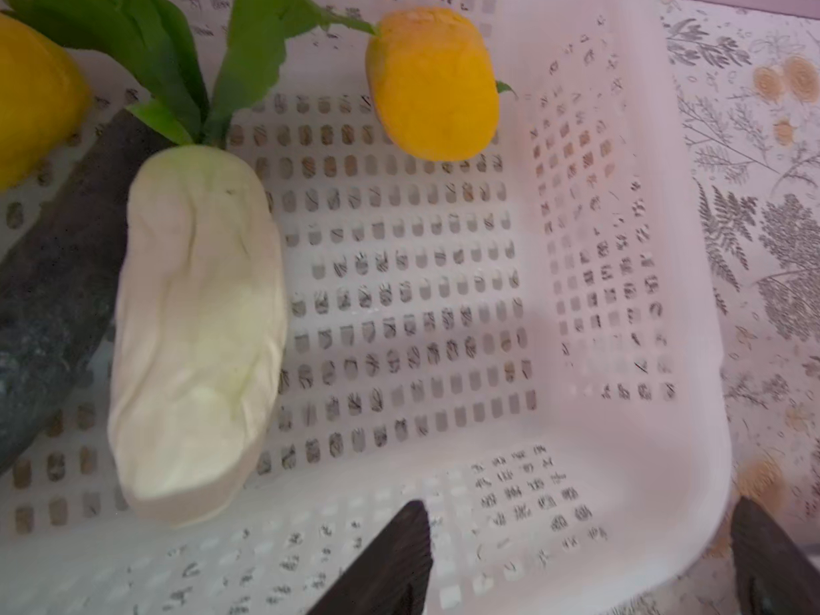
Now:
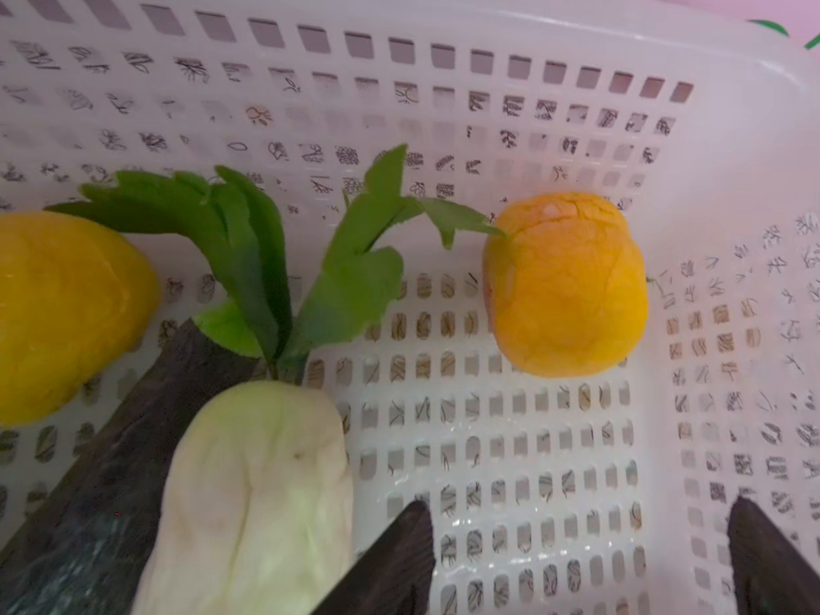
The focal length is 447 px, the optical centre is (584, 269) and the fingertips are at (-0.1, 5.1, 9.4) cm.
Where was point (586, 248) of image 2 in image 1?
[439, 38]
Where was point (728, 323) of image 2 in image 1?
[565, 117]
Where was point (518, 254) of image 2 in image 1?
[387, 46]
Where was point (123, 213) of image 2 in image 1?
[47, 23]
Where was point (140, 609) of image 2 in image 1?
[124, 290]
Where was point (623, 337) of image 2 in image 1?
[477, 113]
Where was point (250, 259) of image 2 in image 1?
[167, 58]
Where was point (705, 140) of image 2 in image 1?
out of view
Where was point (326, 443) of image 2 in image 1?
[251, 188]
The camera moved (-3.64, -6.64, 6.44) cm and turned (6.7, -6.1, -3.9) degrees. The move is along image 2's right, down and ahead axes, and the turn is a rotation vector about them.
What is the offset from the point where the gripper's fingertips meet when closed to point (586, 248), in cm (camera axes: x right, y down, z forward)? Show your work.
Same point in image 1: (439, 38)
Lens distortion: small, but non-square pixels can throw off triangulation
Depth by eye ≈ 14.5 cm
Right of the camera = (x - centre x) · depth / focal length = (586 - 584) · 14.5 / 447 = 0.1 cm
Down from the camera = (y - centre y) · depth / focal length = (248 - 269) · 14.5 / 447 = -0.7 cm
From the fingertips = (right, down, depth) - fingertips = (0.1, -0.7, 14.5) - (-0.1, 5.1, 9.4) = (0.2, -5.8, 5.1) cm
Is that point where the fingertips would close? no
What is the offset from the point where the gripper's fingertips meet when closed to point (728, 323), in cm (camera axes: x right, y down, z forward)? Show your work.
Same point in image 1: (565, 117)
Lens distortion: small, but non-square pixels can throw off triangulation
Depth by eye ≈ 16.6 cm
Right of the camera = (x - centre x) · depth / focal length = (728 - 584) · 16.6 / 447 = 5.3 cm
Down from the camera = (y - centre y) · depth / focal length = (323 - 269) · 16.6 / 447 = 2.0 cm
From the fingertips = (right, down, depth) - fingertips = (5.3, 2.0, 16.6) - (-0.1, 5.1, 9.4) = (5.4, -3.1, 7.2) cm
Is that point where the fingertips would close? no
